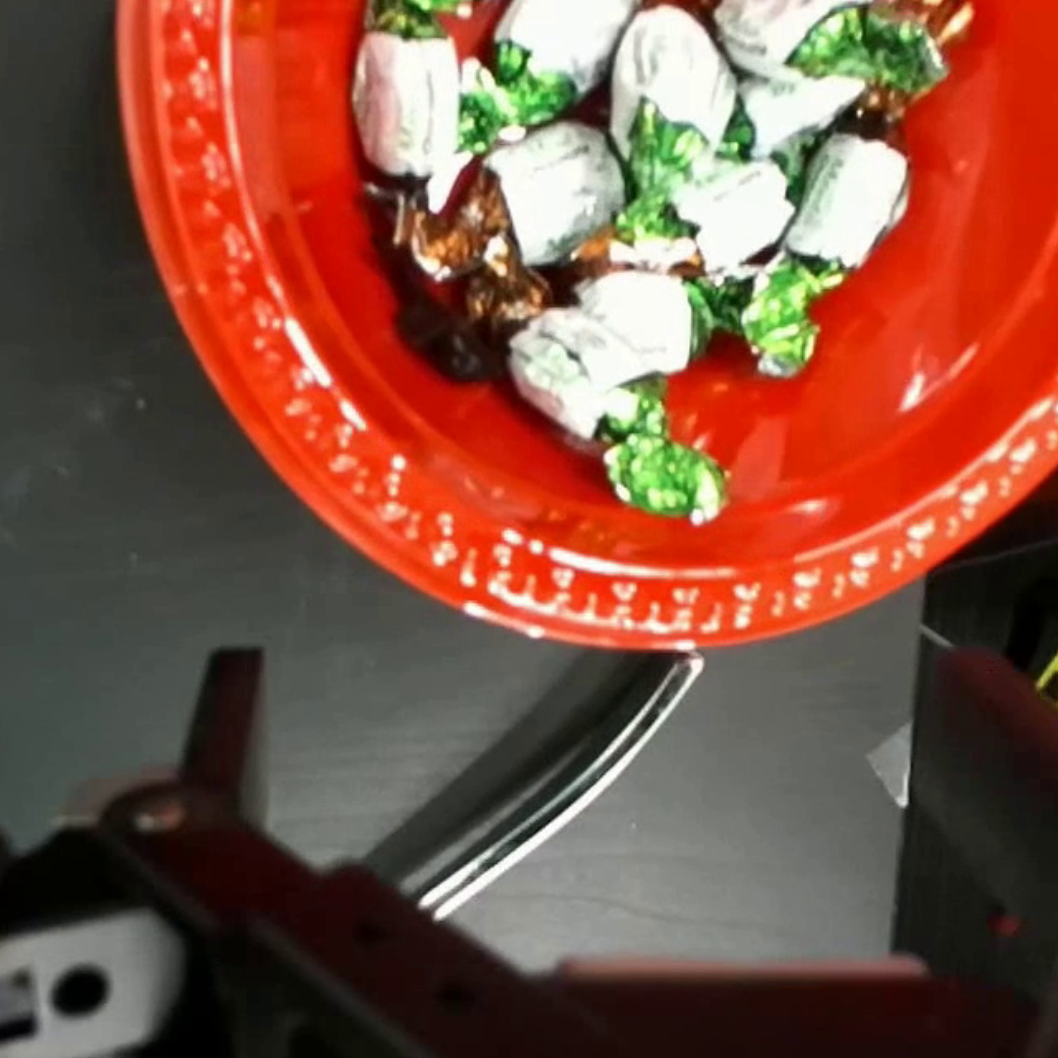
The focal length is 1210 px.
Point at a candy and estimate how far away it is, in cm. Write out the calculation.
Pixel: (569, 47)
Edge pixels: (501, 21), (594, 86)
Size in the image = sqrt((594 - 501)**2 + (86 - 21)**2) = 113 px
Real size ~ 1.9 cm
Depth = focal length * real size / size in the image = 1210 * 1.9 / 113 = 20.3 cm
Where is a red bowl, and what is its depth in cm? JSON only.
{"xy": [994, 319], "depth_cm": 19.7}
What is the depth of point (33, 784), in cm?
23.1
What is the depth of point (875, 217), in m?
0.207
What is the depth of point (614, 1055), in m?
0.076
